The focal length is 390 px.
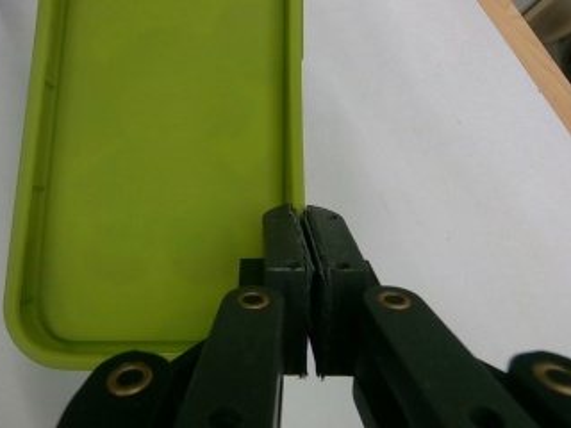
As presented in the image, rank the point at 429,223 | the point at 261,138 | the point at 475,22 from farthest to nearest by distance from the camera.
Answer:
the point at 475,22
the point at 429,223
the point at 261,138

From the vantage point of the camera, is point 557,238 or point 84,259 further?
point 557,238

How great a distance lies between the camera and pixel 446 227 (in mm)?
261

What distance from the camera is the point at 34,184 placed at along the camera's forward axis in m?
0.09

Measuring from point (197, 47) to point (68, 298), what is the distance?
0.235ft

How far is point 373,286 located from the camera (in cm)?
7.5

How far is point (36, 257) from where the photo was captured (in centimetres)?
8.8

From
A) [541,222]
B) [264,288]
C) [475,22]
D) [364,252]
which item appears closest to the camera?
[264,288]

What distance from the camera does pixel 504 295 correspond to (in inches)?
10.19

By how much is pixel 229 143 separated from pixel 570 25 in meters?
1.93

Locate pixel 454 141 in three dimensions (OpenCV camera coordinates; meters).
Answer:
(0.124, -0.053, 0.292)

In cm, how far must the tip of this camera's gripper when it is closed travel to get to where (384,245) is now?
13.8

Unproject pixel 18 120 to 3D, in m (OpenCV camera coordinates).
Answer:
(-0.132, -0.046, 0.183)

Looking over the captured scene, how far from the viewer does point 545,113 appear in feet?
1.13

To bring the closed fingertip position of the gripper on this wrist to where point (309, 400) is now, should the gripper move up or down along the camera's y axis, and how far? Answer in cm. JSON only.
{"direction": "down", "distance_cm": 8.5}

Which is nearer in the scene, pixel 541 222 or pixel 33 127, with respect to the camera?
pixel 33 127

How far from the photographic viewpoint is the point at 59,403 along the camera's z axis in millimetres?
151

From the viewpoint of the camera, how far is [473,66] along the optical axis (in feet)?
1.09

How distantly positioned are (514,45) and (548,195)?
0.612 ft

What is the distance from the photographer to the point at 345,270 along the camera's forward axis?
0.242ft

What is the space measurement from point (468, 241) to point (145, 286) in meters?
0.23

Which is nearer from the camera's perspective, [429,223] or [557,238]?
[429,223]

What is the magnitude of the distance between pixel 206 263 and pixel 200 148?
0.03m

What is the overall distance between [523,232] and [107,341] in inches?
11.40

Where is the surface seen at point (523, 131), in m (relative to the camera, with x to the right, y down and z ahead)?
(0.194, -0.068, 0.326)

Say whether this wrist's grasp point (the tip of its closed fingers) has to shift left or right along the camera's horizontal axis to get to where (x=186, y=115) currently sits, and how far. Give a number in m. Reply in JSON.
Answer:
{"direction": "left", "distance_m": 0.028}

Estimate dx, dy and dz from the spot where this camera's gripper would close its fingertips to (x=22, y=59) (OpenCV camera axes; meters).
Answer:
(-0.140, -0.087, 0.081)
